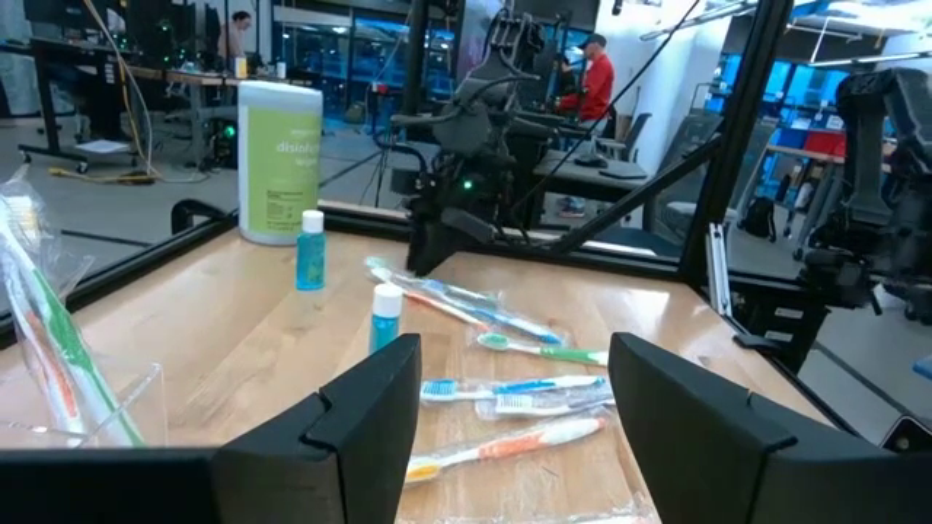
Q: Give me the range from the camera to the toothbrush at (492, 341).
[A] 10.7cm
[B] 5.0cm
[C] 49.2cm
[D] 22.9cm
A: C
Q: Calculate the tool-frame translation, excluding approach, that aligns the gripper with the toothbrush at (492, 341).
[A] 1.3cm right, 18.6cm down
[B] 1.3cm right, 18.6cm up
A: A
